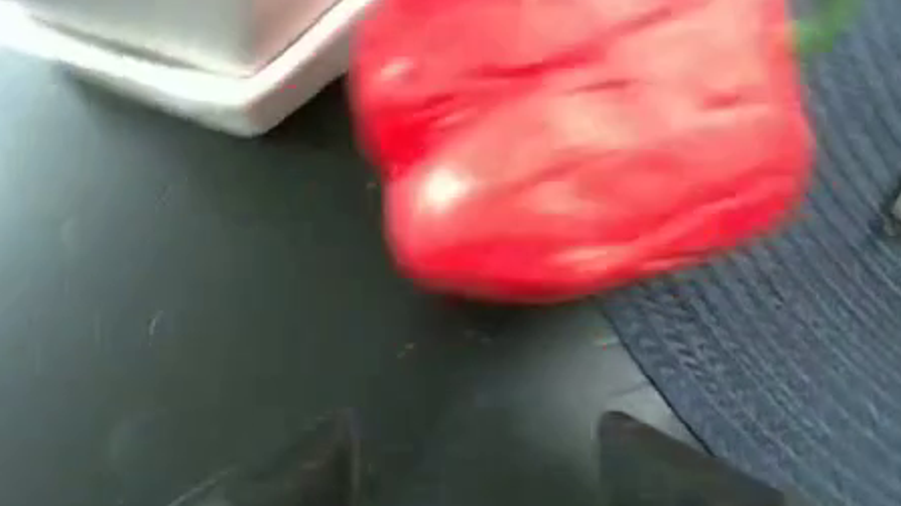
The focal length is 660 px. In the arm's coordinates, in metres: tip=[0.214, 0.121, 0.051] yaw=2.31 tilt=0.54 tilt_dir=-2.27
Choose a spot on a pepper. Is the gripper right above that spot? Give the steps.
Pepper: pixel (585, 148)
Spot straight below the gripper: (478, 440)
Error right in the image: about 0.016 m
Error up in the image: about 0.042 m
Image right, in the arm's axes = (cos(yaw), sin(yaw)) = (cos(2.31), sin(2.31)) = (-0.674, 0.739)
Image up, in the arm's axes = (-sin(yaw), cos(yaw)) = (-0.739, -0.674)
Move = error right * image right + error up * image up = 0.016 * (-0.674, 0.739) + 0.042 * (-0.739, -0.674) = (-0.042, -0.016) m
Target = tip + move = (0.214, 0.121) + (-0.042, -0.016) = (0.172, 0.105) m
Distance to move = sqrt((-0.042)^2 + (-0.016)^2) = 0.045 m
Lined up (within 0.02 m)? 0.045 >= 0.02, so no
